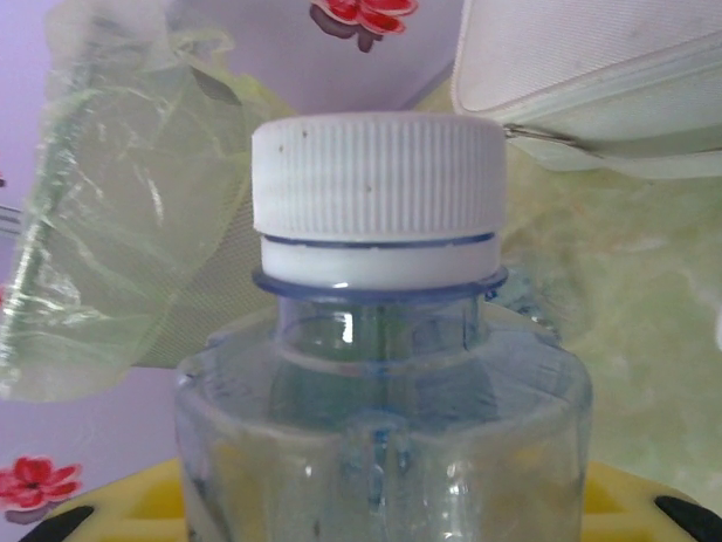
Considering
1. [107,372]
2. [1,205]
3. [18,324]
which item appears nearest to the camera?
[18,324]

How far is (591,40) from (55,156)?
0.26 metres

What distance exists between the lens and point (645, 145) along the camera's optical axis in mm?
220

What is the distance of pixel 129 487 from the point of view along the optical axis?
6.9cm

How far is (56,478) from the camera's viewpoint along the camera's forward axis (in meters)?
0.66

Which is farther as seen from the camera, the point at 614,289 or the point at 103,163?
the point at 614,289

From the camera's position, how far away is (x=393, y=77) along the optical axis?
1.609ft

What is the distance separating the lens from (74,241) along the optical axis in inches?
8.73

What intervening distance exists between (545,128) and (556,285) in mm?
106

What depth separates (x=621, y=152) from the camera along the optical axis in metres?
0.23

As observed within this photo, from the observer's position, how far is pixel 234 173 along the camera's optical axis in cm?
27.6

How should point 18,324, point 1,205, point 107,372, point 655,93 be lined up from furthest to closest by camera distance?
point 1,205 > point 107,372 > point 18,324 > point 655,93

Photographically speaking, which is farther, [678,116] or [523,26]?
[523,26]

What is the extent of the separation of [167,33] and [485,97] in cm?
17.6

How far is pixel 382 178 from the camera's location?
0.225 ft

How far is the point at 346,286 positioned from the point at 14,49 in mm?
569

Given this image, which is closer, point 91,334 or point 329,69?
point 91,334

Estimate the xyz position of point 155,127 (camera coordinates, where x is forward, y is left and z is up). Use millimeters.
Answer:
(226, 102, 71)

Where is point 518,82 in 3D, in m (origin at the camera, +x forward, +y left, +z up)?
(0.239, -0.083, 0.099)

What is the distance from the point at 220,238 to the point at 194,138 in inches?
2.42

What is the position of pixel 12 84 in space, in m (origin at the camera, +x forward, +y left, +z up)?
(0.499, 0.382, 0.204)

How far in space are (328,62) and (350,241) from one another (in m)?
0.46

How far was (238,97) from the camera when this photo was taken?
30.2 cm
